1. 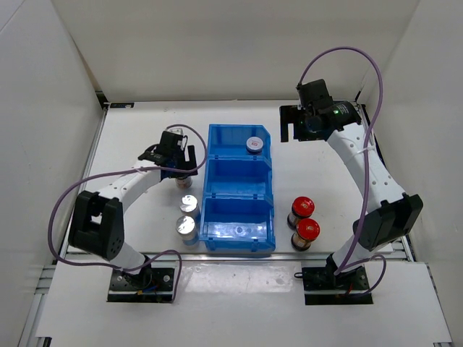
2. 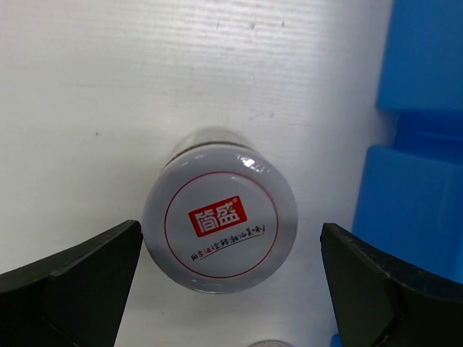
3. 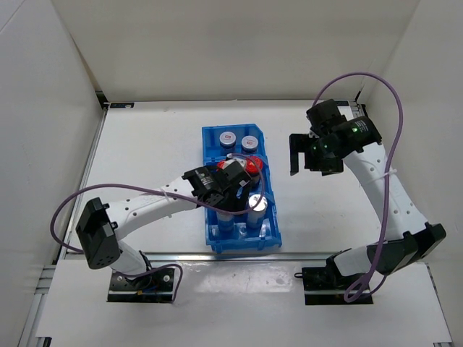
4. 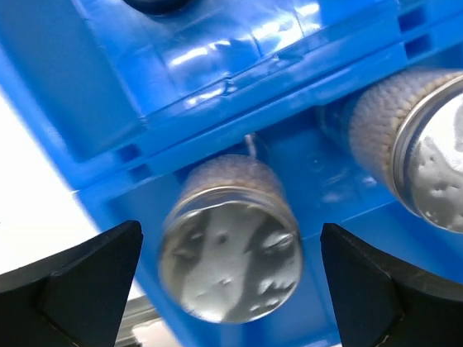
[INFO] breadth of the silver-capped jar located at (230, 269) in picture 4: 5.1 centimeters
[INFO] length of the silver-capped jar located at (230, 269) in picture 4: 7.6 centimeters
